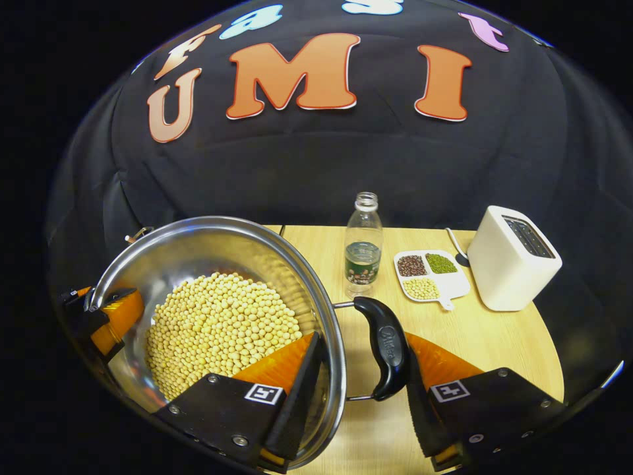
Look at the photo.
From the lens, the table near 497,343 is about 21.9 cm away.
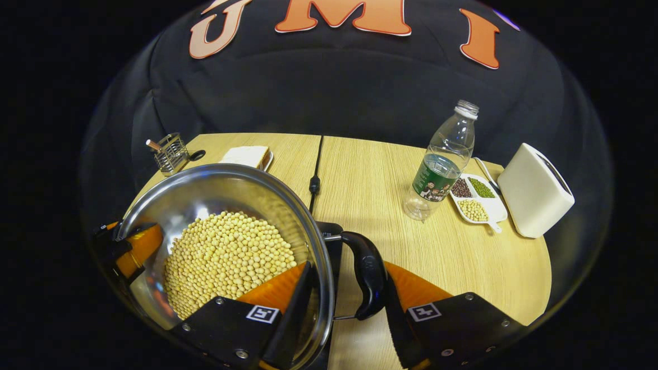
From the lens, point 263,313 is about 6.0 cm away.
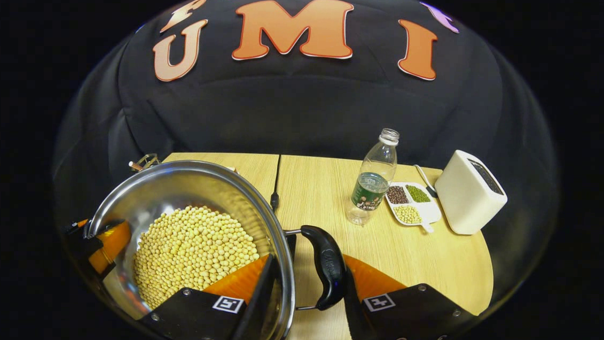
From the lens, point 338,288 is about 9.2 cm away.
